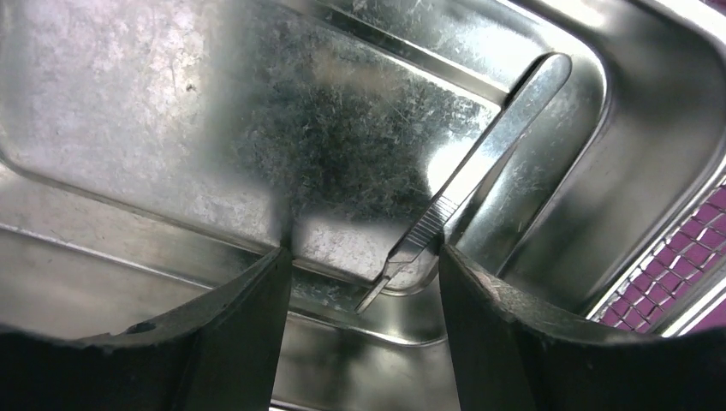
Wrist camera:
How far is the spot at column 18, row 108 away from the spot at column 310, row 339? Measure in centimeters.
I'd say 13.6 cm.
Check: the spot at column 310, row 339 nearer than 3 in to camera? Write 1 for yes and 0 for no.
0
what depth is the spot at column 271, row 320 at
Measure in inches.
Somewhere near 4.5 in.
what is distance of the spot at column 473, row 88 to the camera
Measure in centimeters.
The camera is 12.7 cm from the spot at column 473, row 88.
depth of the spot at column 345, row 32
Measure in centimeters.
The camera is 11.7 cm from the spot at column 345, row 32.
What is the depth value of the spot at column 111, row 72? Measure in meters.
The depth is 0.120 m.
